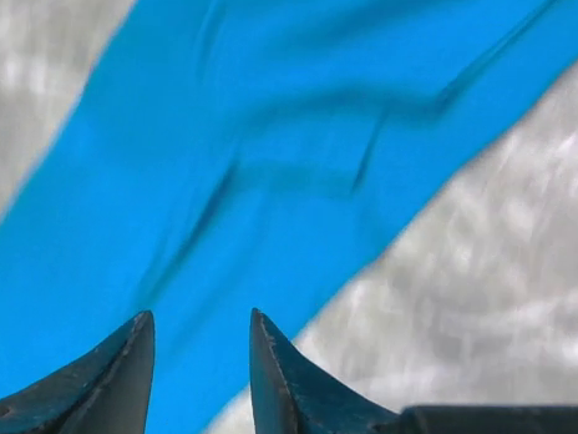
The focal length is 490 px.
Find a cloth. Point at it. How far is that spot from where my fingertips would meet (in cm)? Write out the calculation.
Where the fingertips would meet: pixel (200, 324), depth ≈ 14.9 cm
Cloth: pixel (270, 119), depth ≈ 27.8 cm
Ahead = object depth − fingertip depth = 27.8 − 14.9 = 12.9 cm
Right of the fingertips ≈ 3.5 cm
Down from the fingertips ≈ -10.0 cm
Straight-line distance = √(ahead² + right² + down²) = √(12.9² + 3.5² + (-10.0)²) = 16.7 cm
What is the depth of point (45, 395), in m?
0.084
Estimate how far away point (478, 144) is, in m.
0.249
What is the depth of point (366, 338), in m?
0.285
